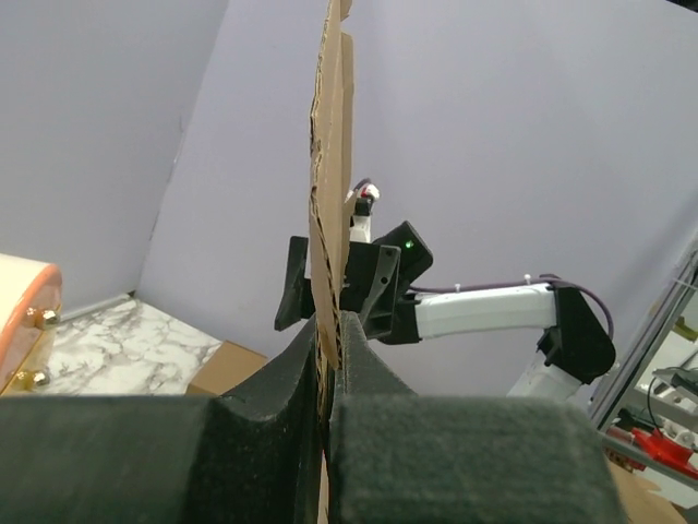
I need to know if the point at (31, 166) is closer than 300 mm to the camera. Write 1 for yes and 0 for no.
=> 0
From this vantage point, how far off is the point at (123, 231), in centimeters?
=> I'd say 88.1 cm.
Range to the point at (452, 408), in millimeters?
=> The camera is 33 mm from the point at (452, 408).
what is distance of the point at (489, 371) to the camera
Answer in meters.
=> Roughly 0.915 m from the viewpoint.
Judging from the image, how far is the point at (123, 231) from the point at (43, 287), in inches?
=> Best guess: 20.0 in.
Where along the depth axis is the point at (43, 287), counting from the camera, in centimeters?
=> I'd estimate 41.3 cm.
